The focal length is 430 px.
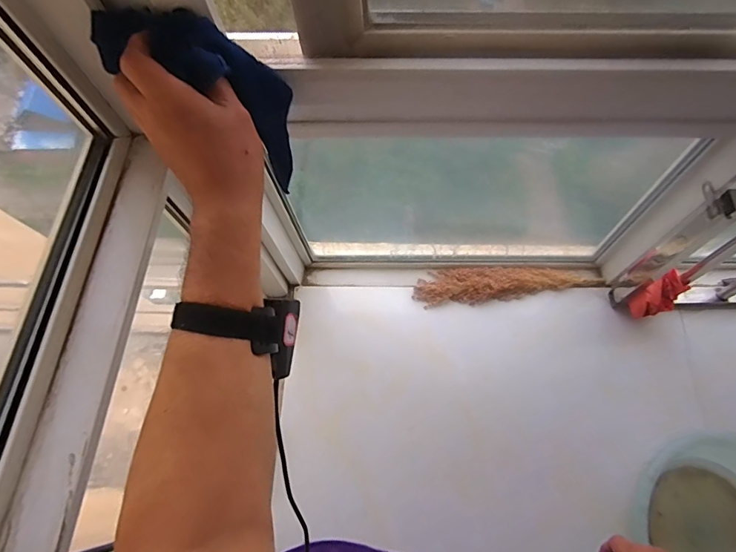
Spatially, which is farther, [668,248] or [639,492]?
[668,248]

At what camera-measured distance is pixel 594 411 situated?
0.75m

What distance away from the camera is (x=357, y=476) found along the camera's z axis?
2.510 ft

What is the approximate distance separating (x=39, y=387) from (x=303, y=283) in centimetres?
58.7

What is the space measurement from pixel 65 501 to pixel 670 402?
0.91m

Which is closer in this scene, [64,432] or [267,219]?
[64,432]

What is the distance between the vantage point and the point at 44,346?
0.38m

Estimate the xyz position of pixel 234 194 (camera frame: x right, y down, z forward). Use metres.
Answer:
(-0.101, -0.063, 0.339)

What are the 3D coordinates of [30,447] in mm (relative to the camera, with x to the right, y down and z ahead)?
(-258, 133, 356)

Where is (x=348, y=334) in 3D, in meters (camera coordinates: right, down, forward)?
(-0.035, 0.116, 0.854)

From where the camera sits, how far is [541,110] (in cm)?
45.0

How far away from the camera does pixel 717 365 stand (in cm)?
82.0

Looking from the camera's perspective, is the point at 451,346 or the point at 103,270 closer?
the point at 103,270

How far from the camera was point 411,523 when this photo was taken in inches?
28.91

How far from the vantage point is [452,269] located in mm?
907

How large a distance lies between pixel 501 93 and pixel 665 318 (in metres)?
0.68

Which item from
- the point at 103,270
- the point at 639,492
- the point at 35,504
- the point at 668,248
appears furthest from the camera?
the point at 668,248

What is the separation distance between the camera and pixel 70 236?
0.42m

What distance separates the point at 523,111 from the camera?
17.75 inches

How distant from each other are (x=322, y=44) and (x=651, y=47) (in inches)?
11.77

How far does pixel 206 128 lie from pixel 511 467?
2.350 feet

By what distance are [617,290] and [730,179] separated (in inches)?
14.22

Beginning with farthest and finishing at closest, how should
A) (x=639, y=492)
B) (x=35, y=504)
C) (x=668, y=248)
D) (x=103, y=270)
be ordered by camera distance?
1. (x=668, y=248)
2. (x=639, y=492)
3. (x=103, y=270)
4. (x=35, y=504)
